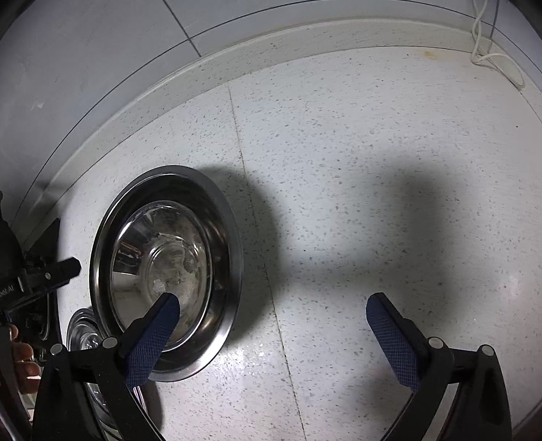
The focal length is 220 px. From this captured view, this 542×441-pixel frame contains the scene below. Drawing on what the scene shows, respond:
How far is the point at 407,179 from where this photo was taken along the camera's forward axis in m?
0.109

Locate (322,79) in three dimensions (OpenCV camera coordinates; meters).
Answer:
(0.041, -0.112, 0.147)

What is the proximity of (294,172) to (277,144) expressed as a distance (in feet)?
0.081

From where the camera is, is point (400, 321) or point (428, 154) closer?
point (400, 321)

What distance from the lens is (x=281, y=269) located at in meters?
0.113

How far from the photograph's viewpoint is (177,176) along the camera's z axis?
0.119 metres

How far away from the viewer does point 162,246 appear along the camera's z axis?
0.134m

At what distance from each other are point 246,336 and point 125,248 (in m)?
0.105

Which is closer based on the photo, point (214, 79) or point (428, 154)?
point (428, 154)

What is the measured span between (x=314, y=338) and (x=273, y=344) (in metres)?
0.021

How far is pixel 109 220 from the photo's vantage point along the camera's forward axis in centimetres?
12.9

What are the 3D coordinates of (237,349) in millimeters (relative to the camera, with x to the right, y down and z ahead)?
(-18, 70, 105)

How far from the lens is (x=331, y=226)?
11.3 centimetres

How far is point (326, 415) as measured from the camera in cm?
8.1

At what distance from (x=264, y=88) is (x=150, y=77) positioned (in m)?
0.112

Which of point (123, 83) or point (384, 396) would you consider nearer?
point (384, 396)

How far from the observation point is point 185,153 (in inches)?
6.21

